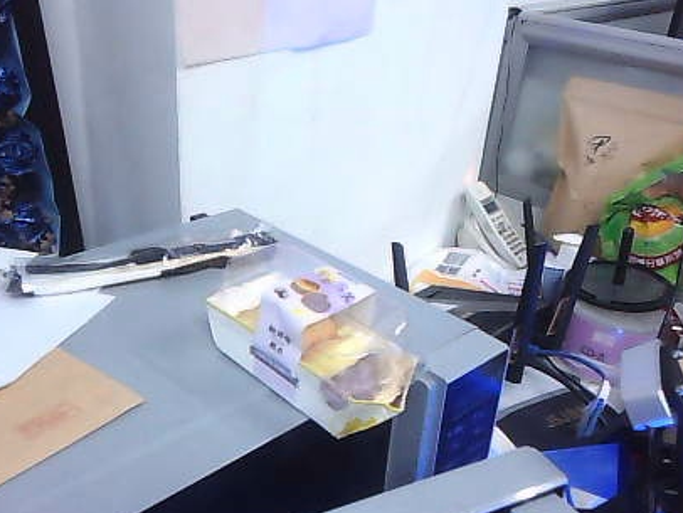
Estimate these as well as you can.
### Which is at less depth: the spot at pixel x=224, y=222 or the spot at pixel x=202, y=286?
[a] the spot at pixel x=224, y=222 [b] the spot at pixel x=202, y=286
[b] the spot at pixel x=202, y=286

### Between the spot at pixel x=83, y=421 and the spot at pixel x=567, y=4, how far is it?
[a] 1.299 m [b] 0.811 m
[a] 1.299 m

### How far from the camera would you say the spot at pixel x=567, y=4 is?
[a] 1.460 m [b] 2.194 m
[a] 1.460 m

